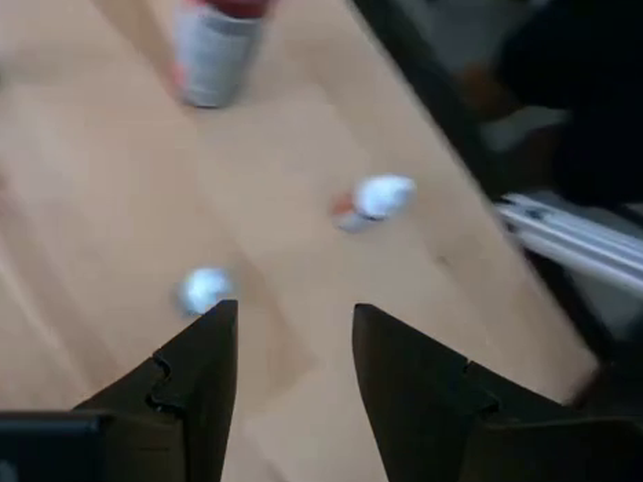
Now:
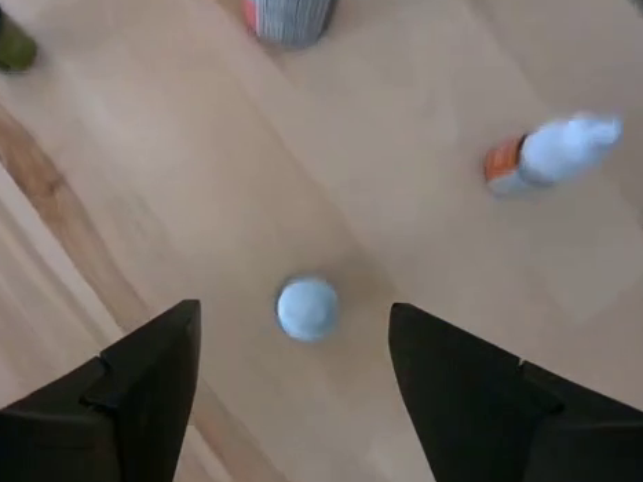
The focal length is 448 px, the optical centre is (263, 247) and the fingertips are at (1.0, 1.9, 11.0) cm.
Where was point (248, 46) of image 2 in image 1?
[172, 101]
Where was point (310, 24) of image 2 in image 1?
[223, 92]
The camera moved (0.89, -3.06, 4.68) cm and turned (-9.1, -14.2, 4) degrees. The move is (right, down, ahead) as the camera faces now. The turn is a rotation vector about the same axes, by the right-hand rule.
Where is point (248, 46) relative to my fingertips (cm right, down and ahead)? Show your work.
Same point in image 1: (172, 101)
Lens distortion: small
Corrected for the turn = (172, 101) rotated by (9.1, 14.2, -4) degrees = (269, 25)
Shift in x = 269 − 248 = 21 px
Pixels from centre = 269 − 263 = 6 px
Depth = (focal length × move right − pixels from centre × move ahead) / shift = (448 × 0.89 − 6 × 4.68) / 21 = (398.72 − 28.08) / 21 = 370.64 / 21 = 17.6 cm
Right of the camera = (x − centre x) × depth / focal length = (248 − 263) × 17.6 / 448 = -0.6 cm
Down from the camera = (y − centre y) × depth / focal length = (46 − 247) × 17.6 / 448 = -7.9 cm
Offset = (right, down, depth) − fingertips = (-0.6, -7.9, 17.6) − (1.0, 1.9, 11.0) = (-1.6, -9.8, 6.6) cm
Between the fingers? no
